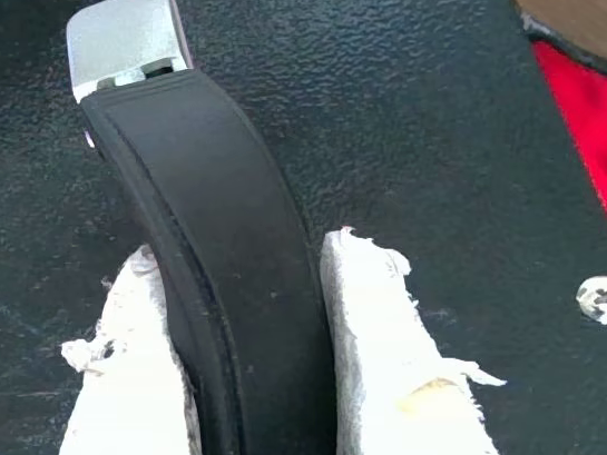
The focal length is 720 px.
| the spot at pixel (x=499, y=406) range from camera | 4.9in |
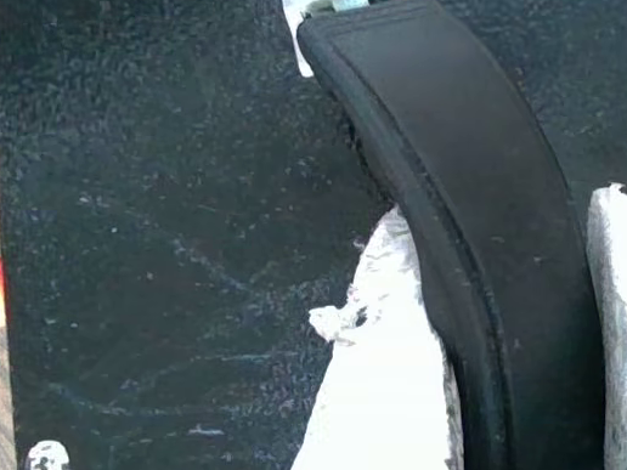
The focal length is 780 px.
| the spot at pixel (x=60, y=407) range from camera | 5.4in |
